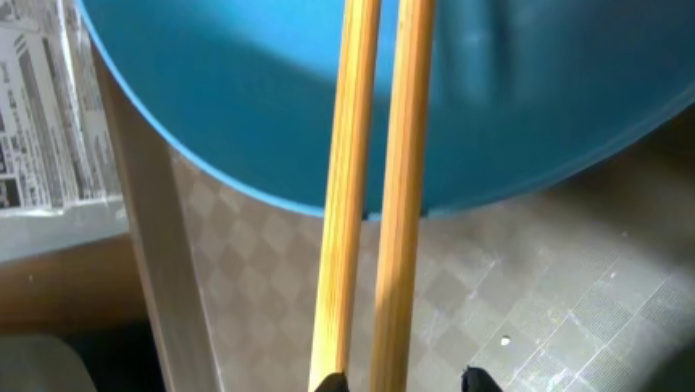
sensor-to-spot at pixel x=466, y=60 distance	14.3 centimetres
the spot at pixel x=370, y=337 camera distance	17.3 centimetres
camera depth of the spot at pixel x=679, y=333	12.3 centimetres
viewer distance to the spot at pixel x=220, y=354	21.7 centimetres
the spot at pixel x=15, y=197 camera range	18.1 centimetres
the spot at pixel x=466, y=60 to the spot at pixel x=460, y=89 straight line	0.8 centimetres
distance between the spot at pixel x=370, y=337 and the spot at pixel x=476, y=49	9.7 centimetres
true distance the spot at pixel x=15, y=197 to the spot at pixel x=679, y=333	20.4 centimetres
